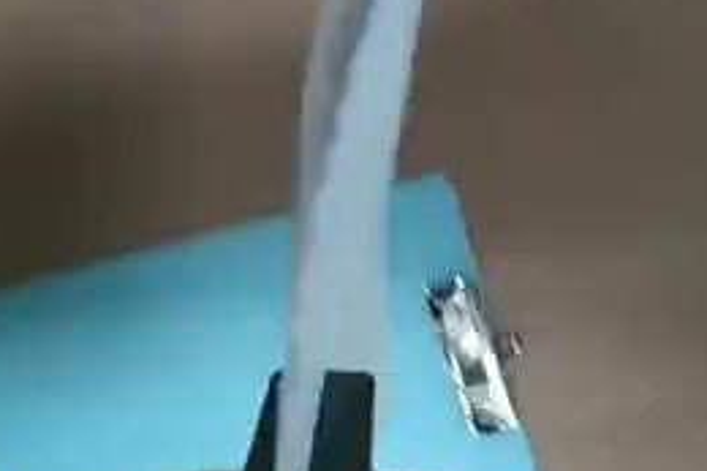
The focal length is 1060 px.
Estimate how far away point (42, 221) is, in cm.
56.6
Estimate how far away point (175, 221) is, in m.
0.567
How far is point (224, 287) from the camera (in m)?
0.576
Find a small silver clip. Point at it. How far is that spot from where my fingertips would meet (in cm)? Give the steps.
Where the fingertips would meet: pixel (327, 428), depth: about 15.6 cm
Small silver clip: pixel (477, 349), depth: about 58.5 cm
Ahead = object depth - fingertip depth = 58.5 - 15.6 = 42.9 cm
Right of the fingertips: about 6.1 cm
Down from the fingertips: about 9.6 cm
Straight-line distance = sqrt(ahead^2 + right^2 + down^2) = sqrt(42.9^2 + 6.1^2 + 9.6^2) = 44.4 cm
